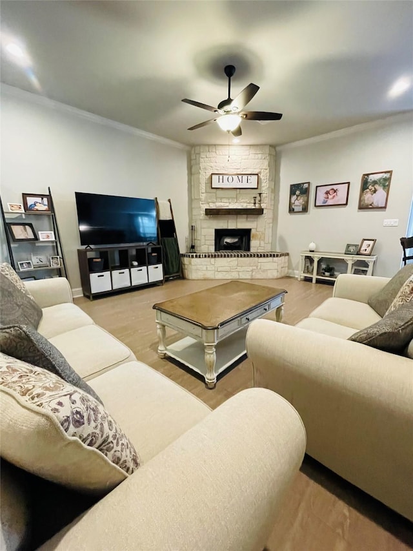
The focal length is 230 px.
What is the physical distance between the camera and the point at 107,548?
371 mm

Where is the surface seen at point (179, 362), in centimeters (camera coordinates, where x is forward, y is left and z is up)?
(195, 23, -73)

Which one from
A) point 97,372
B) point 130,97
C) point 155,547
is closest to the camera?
point 155,547

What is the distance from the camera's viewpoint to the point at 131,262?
4.10 meters

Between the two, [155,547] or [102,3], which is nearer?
[155,547]

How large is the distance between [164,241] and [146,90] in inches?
96.4

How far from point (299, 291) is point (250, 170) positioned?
277 centimetres

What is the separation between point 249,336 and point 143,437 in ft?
1.95

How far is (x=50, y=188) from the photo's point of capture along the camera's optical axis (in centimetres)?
337

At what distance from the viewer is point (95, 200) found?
12.0 ft

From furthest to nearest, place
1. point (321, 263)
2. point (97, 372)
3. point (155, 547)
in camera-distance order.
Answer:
point (321, 263) > point (97, 372) > point (155, 547)

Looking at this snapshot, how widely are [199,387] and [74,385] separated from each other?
114 centimetres

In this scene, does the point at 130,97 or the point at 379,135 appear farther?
the point at 379,135

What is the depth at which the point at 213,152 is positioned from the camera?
4.87 m

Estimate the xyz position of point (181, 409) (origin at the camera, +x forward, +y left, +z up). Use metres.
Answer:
(0.91, 0.10, -0.53)

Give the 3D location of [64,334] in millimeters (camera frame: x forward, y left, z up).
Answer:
(1542, 945, -392)

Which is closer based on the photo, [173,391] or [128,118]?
[173,391]

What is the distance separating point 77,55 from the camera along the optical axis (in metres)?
2.30

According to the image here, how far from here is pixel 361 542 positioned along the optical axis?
851 mm

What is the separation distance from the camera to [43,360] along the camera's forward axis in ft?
2.08

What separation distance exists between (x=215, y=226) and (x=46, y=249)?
10.5 ft

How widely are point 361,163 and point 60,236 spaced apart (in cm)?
519

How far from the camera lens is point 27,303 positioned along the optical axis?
156cm
